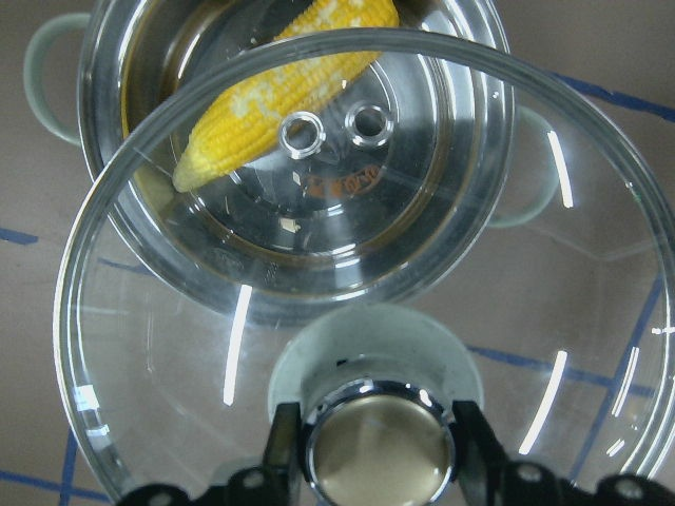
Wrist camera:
What's the range from the camera to the spot at pixel column 34, row 467? I need it in inches. 18.3 in
Compared with the spot at pixel column 223, row 406, is the spot at pixel column 104, row 59 closer to the camera? yes
Would you say the spot at pixel column 277, row 486 sits under 9 in away from the camera? yes
